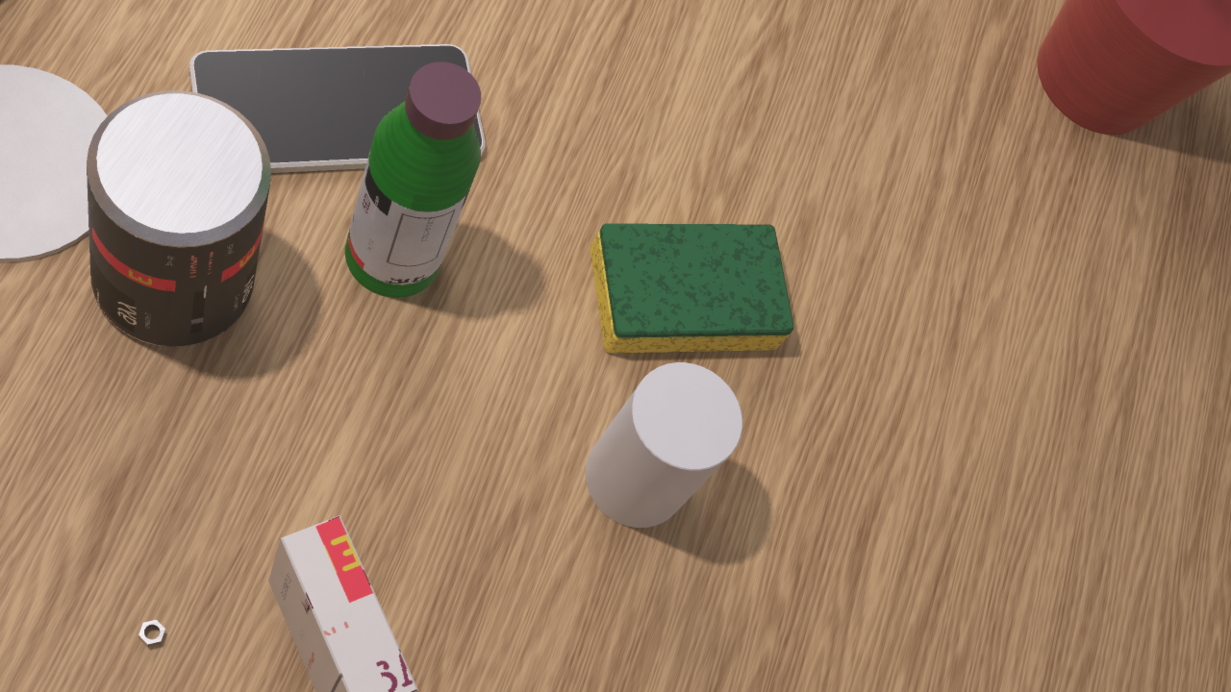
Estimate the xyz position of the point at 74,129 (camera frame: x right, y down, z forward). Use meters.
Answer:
(-0.259, -0.104, 0.782)

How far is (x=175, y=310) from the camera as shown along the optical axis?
71.6 centimetres

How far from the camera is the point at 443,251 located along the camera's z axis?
774 millimetres

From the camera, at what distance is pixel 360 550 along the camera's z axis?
29.15 inches

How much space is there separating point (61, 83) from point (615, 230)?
0.913 feet

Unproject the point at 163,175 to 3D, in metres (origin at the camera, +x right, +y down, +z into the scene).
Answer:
(-0.185, -0.070, 0.668)

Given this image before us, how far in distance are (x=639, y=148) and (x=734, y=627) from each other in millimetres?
261

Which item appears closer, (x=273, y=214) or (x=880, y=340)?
(x=273, y=214)

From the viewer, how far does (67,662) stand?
687 mm

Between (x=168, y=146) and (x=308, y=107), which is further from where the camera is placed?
(x=308, y=107)

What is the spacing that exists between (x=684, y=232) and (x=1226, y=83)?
0.401 m

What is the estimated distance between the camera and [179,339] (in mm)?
745

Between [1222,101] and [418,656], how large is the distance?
0.607m

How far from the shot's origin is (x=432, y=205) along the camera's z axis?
714 mm

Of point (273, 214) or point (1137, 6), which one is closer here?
point (273, 214)

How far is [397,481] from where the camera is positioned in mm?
758

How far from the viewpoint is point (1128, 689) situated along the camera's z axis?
32.16 inches
